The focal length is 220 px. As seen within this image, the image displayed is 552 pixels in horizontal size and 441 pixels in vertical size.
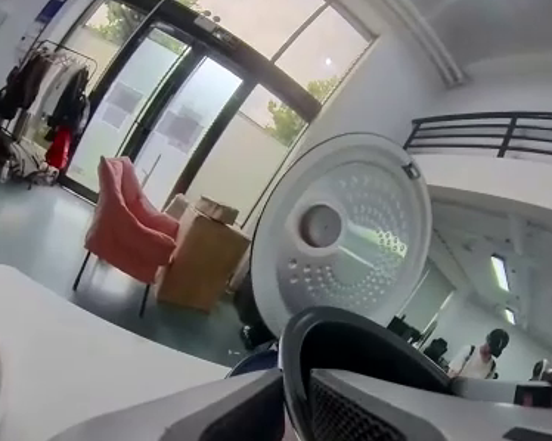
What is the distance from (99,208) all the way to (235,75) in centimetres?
236.6

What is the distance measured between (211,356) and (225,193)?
205.1 cm

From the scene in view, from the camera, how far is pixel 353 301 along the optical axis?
0.859ft

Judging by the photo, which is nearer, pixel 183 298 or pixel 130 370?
pixel 130 370

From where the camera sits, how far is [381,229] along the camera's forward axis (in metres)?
0.267

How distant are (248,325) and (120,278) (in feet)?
3.937

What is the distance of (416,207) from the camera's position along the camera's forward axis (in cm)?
26.5

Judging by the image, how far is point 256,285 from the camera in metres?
0.202

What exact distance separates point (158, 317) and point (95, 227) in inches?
30.39

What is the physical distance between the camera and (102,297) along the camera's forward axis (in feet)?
4.277

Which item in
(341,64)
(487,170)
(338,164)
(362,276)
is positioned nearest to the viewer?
(338,164)

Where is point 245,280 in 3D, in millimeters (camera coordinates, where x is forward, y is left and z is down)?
(2435, 347, 670)

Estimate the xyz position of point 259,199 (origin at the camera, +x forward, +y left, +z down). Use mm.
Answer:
(3088, 232, -284)

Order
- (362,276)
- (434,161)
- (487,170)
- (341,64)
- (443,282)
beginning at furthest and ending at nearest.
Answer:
(443,282)
(341,64)
(434,161)
(487,170)
(362,276)

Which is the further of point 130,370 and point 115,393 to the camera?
point 130,370

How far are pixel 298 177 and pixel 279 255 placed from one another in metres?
0.077

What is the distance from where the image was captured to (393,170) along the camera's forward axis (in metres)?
0.246

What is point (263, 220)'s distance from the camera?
0.665 ft

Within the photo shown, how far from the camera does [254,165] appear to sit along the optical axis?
3009 mm

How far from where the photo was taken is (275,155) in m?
3.059

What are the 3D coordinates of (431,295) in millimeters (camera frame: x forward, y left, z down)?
(4160, -3532, 1601)

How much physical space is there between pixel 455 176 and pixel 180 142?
10.344ft

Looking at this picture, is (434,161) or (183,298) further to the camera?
(434,161)
